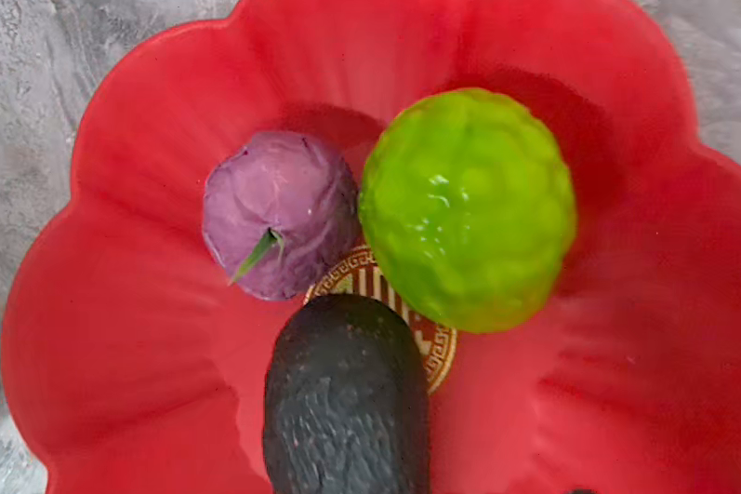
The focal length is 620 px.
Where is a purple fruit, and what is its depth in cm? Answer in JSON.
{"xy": [280, 197], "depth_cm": 20.8}
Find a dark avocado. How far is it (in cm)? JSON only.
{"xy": [348, 465], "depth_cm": 18.2}
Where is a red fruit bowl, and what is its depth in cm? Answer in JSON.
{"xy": [652, 395], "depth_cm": 19.5}
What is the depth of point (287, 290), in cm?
22.3
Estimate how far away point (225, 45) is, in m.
0.241
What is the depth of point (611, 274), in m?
0.215
